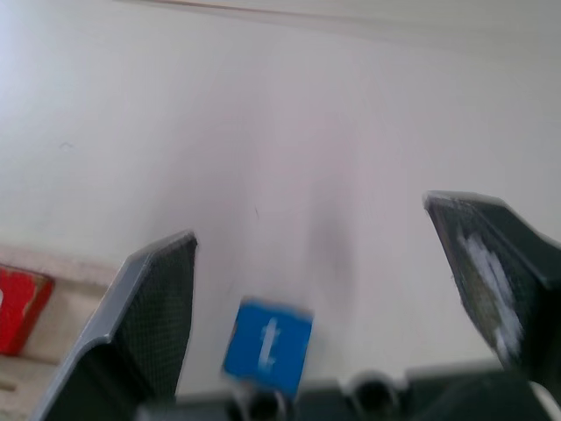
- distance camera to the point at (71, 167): 162 mm.
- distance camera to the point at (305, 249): 156 mm.
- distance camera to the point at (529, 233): 67 mm.
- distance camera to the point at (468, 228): 78 mm.
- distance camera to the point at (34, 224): 147 mm.
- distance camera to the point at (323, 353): 136 mm.
